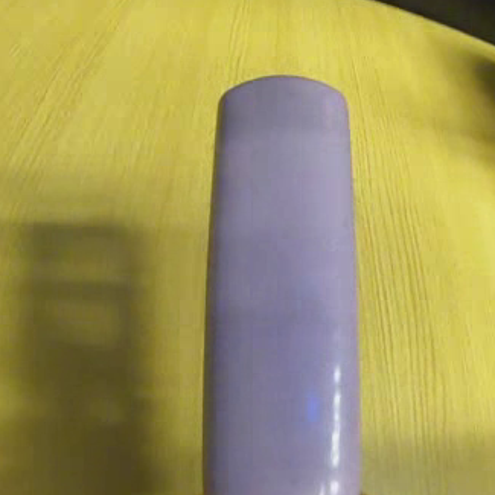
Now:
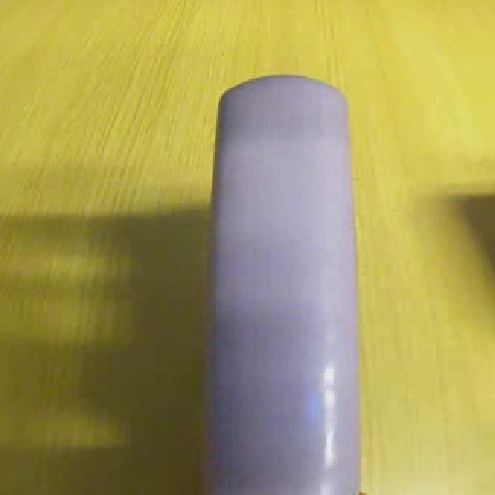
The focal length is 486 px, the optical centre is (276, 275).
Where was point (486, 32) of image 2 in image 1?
[392, 64]
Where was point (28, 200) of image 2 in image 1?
out of view
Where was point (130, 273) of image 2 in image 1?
[29, 260]
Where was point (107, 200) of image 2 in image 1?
[17, 196]
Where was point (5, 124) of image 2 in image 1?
out of view
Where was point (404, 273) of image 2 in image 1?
hidden
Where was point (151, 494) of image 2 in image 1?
[30, 444]
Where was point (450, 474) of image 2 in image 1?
hidden
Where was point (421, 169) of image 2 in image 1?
hidden
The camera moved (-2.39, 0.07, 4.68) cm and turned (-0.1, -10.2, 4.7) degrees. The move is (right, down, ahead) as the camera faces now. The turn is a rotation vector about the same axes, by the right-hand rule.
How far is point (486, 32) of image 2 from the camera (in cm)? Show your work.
Match in image 1: (392, 64)
Lens distortion: too large to triangulate
Depth by eye ≈ 39.7 cm
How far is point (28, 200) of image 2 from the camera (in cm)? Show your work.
Match in image 1: out of view, so can't triangulate
Depth by eye ≈ 24.0 cm
